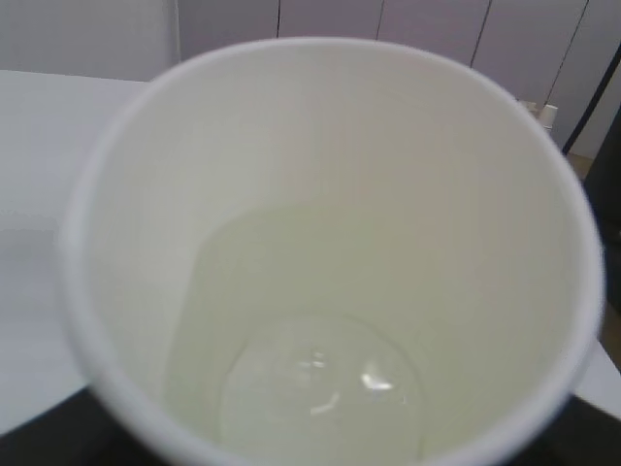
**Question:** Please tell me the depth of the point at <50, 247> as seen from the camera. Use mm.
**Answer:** 294 mm.

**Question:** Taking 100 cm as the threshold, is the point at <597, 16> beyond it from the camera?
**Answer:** Yep.

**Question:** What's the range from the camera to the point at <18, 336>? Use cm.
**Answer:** 23.7 cm.

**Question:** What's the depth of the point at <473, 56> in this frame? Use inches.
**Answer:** 76.4 in.

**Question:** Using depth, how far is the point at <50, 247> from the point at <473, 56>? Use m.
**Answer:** 1.956 m.

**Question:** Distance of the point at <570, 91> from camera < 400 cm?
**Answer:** Yep.

